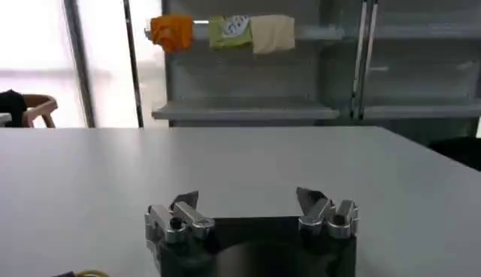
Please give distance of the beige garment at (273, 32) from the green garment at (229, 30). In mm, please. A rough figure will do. 192 mm
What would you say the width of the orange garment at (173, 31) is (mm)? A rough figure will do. 184 mm
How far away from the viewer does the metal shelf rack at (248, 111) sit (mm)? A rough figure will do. 1189 mm
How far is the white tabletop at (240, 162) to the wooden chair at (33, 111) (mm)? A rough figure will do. 1484 mm
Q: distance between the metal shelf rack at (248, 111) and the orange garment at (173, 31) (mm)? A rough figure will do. 484 mm
